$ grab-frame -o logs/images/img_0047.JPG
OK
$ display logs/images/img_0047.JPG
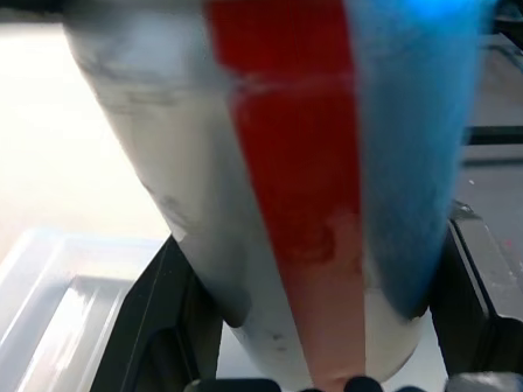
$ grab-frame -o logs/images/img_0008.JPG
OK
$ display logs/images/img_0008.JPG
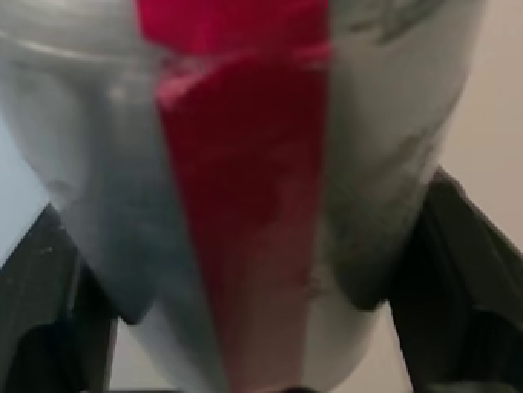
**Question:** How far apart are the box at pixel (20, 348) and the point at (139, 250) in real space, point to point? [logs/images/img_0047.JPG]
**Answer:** 78 mm

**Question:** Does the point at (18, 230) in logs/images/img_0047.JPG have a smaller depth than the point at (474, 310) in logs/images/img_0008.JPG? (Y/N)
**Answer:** N

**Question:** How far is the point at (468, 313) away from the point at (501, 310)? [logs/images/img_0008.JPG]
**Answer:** 4 mm

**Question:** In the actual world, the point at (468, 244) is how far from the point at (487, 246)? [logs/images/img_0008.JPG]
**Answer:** 3 mm

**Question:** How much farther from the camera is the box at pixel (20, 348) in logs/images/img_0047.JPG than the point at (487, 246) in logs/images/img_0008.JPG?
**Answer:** 133 mm

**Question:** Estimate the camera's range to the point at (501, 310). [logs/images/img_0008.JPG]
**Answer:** 85 mm

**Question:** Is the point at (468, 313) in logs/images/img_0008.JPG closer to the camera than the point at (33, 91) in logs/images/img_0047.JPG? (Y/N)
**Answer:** Y

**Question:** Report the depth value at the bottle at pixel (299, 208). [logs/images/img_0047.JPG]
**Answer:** 62 mm

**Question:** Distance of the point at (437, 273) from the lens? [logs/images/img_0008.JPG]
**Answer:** 90 mm

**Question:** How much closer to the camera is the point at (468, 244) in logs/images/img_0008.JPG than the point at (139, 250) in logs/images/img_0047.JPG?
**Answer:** 183 mm

